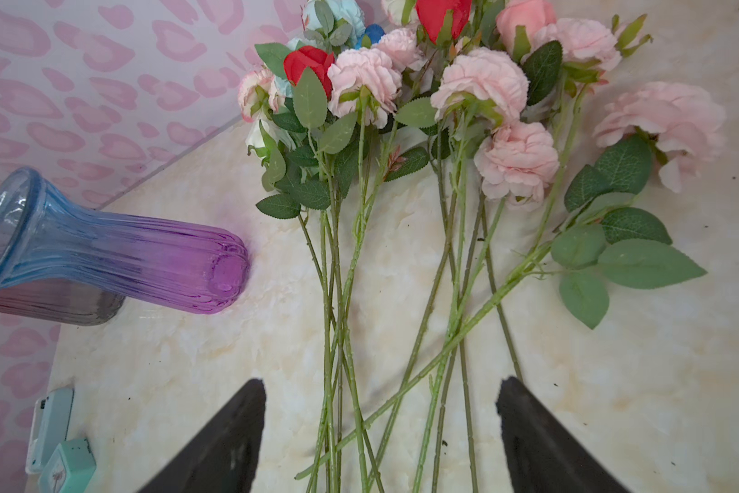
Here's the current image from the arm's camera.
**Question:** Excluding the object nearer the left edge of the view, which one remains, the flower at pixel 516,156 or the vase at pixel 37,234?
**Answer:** The flower

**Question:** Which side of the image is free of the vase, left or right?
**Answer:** Right

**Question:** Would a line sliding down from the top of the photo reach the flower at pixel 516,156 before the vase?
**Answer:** Yes

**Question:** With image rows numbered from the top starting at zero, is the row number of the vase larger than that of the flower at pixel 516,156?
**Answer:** Yes

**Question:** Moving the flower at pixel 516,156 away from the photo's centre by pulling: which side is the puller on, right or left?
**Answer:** Right

